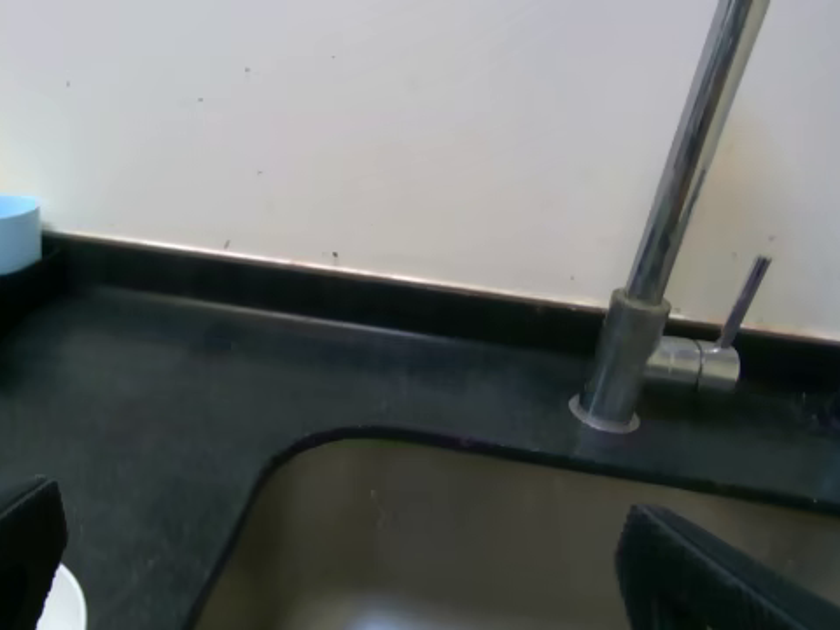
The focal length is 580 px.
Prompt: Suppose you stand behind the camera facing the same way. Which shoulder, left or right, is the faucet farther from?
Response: left

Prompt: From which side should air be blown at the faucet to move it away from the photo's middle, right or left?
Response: left

